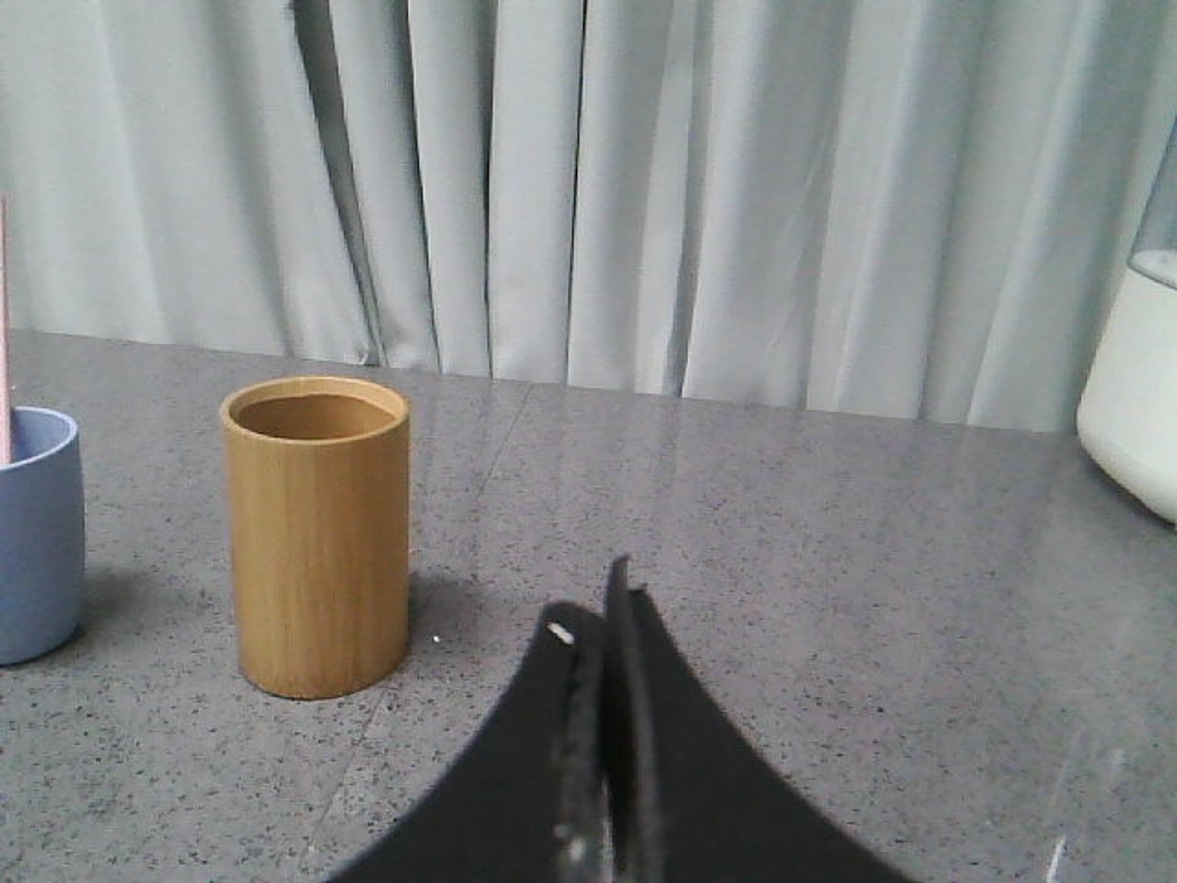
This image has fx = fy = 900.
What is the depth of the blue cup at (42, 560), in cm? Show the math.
Real size ≈ 11.7 cm
Opposite edges: (42, 409), (42, 653)
Size in the image = 653 − 409 = 244 px
Distance = focal length × real size ÷ size in the image = 900 × 11.7 ÷ 244 = 43.2 cm
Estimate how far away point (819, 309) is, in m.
0.81
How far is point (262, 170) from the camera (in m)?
0.82
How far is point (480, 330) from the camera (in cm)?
83.8
